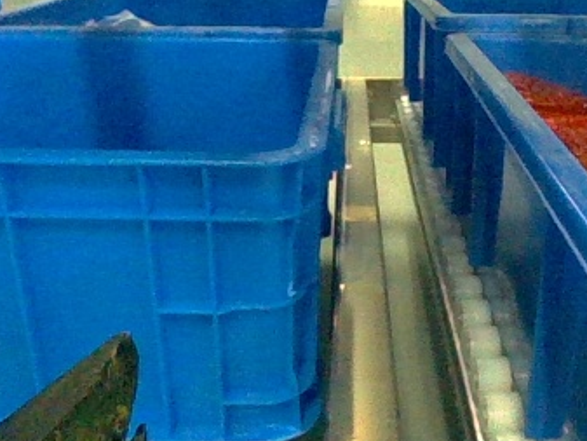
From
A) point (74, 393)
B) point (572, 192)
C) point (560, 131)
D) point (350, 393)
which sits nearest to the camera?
point (74, 393)

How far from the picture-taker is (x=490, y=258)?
0.560 m

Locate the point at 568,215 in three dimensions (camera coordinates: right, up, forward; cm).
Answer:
(11.1, 0.2, 27.2)

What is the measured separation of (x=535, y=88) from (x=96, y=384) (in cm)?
57.1

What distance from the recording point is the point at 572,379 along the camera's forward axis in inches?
13.04

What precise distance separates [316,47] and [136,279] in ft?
1.139

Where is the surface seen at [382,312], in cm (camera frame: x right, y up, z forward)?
(6.3, -6.5, 48.6)

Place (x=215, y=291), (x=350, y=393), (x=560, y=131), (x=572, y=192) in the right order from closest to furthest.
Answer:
(x=572, y=192)
(x=215, y=291)
(x=350, y=393)
(x=560, y=131)

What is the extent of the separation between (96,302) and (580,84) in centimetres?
49.0

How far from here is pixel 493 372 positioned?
446 mm

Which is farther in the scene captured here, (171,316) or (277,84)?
(277,84)

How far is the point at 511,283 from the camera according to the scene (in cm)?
50.9

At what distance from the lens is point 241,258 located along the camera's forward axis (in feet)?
1.095

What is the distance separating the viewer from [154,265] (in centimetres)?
33.3

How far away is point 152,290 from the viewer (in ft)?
1.114

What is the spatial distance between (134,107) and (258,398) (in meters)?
0.376

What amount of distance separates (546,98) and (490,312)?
7.80 inches

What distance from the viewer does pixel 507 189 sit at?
487 mm

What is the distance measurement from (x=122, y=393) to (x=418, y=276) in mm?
518

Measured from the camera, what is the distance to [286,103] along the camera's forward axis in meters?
0.645

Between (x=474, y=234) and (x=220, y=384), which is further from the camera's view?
(x=474, y=234)

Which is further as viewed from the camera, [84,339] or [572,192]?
[84,339]

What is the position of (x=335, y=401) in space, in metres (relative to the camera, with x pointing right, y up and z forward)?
(0.025, -0.105, 0.406)
